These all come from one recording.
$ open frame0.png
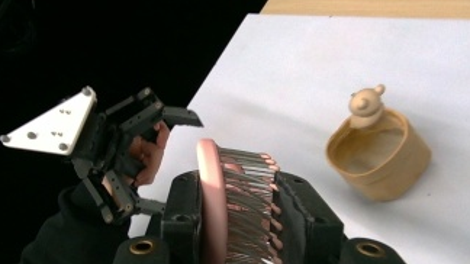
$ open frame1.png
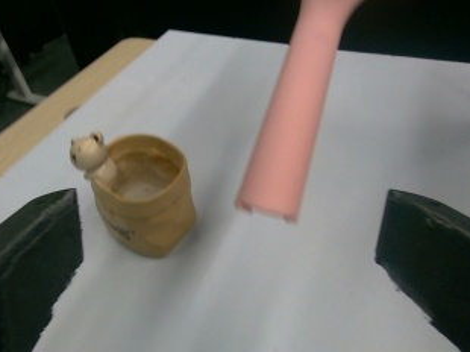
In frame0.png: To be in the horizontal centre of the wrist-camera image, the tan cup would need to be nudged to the left.
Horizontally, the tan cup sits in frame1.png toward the left.
